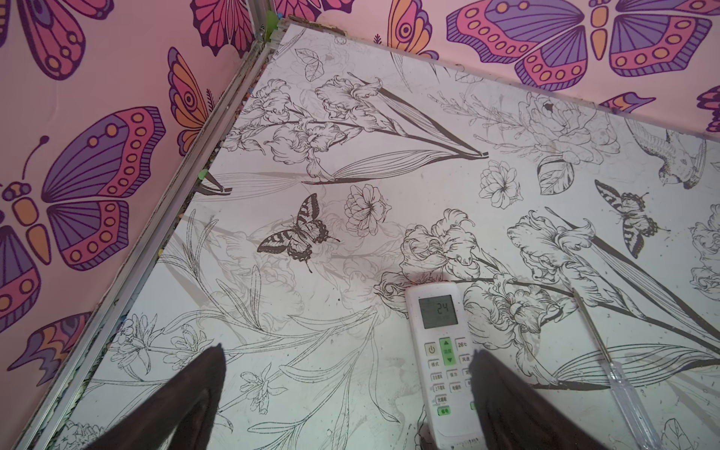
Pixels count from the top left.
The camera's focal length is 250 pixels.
fingertip-to-screwdriver lateral offset: Right: 0.279 metres.
fingertip-to-white remote control lateral offset: Right: 0.093 metres.
forward gap from the gripper tips along the gripper's pointing direction to the screwdriver: 0.086 metres.
fingers to the white remote control forward along the gripper's axis: 0.126 metres.
